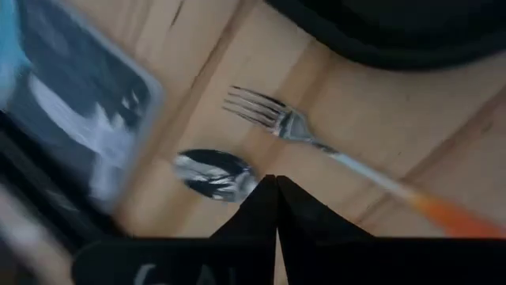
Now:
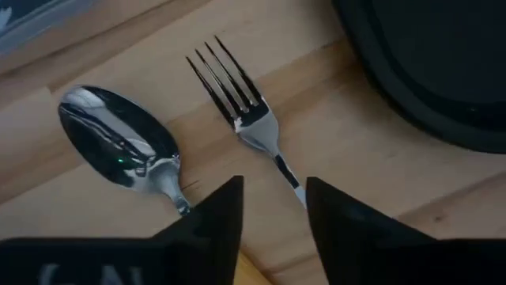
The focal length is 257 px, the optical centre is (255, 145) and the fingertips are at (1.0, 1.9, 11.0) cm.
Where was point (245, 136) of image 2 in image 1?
[286, 136]
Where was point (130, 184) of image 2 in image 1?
[233, 199]
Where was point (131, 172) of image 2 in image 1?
[229, 190]
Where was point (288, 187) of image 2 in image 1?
[332, 158]
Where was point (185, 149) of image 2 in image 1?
[253, 161]
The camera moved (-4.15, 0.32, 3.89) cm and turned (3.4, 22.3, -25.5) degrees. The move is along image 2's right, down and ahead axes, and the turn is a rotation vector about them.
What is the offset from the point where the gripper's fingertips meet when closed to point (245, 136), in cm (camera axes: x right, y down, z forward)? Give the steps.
In image 1: (286, 136)
Lens distortion: small
Without the rotation = (286, 136) rotated by (-3.4, -22.3, 25.5) degrees = (185, 143)
Shift in x = 185 − 245 = -60 px
Pixels from centre = 185 − 255 = -70 px
Depth = (focal length × move right − pixels from centre × move ahead) ÷ shift = (257 × (-4.15) − (-70) × 3.89) ÷ (-60) = (-1066.55 − (-272.3)) ÷ (-60) = -794.25 ÷ (-60) = 13.2 cm
Right of the camera = (x − centre x) × depth ÷ focal length = (245 − 255) × 13.2 ÷ 257 = -0.5 cm
Down from the camera = (y − centre y) × depth ÷ focal length = (136 − 145) × 13.2 ÷ 257 = -0.5 cm
Offset = (right, down, depth) − fingertips = (-0.5, -0.5, 13.2) − (1.0, 1.9, 11.0) = (-1.5, -2.4, 2.2) cm
Would closing now pinch that exact spot? no
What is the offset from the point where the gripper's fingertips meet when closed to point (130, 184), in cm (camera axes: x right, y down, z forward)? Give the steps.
In image 1: (233, 199)
Lens distortion: small
Without the rotation = (233, 199) rotated by (-3.4, -22.3, 25.5) degrees = (96, 182)
Shift in x = 96 − 130 = -34 px
Pixels from centre = 96 − 255 = -159 px
Depth = (focal length × move right − pixels from centre × move ahead) ÷ shift = (257 × (-4.15) − (-159) × 3.89) ÷ (-34) = (-1066.55 − (-618.51)) ÷ (-34) = -448.04 ÷ (-34) = 13.2 cm
Right of the camera = (x − centre x) × depth ÷ focal length = (130 − 255) × 13.2 ÷ 257 = -6.4 cm
Down from the camera = (y − centre y) × depth ÷ focal length = (184 − 145) × 13.2 ÷ 257 = 2.0 cm
Offset = (right, down, depth) − fingertips = (-6.4, 2.0, 13.2) − (1.0, 1.9, 11.0) = (-7.4, 0.1, 2.2) cm
Would closing now pinch that exact spot? no
